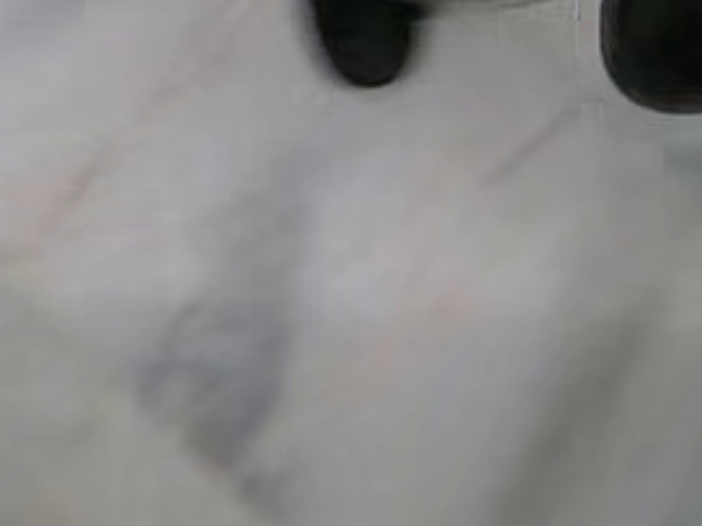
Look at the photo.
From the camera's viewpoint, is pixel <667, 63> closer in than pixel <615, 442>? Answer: Yes
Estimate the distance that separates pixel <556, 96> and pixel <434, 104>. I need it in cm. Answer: 7.1cm
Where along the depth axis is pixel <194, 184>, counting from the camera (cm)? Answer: 59.5cm
